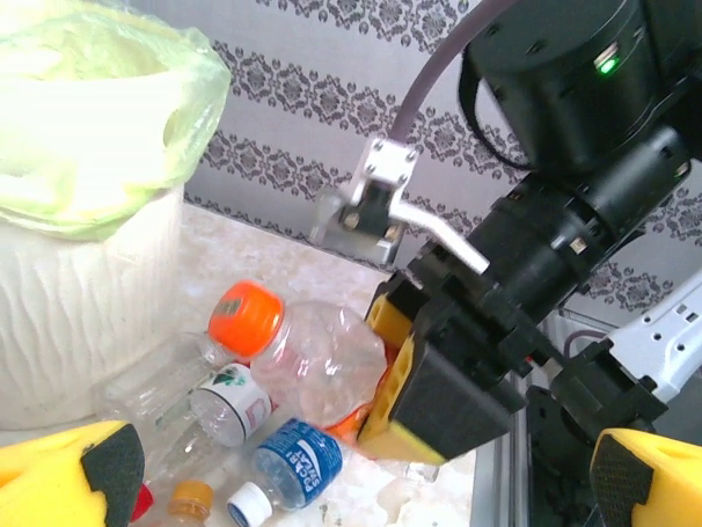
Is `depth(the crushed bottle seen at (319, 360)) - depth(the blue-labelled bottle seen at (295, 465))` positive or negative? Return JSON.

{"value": "negative"}

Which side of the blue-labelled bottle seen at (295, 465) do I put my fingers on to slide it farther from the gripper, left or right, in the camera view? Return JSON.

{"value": "right"}

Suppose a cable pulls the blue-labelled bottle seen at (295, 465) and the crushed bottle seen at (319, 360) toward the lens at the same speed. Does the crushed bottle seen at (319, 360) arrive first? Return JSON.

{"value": "yes"}

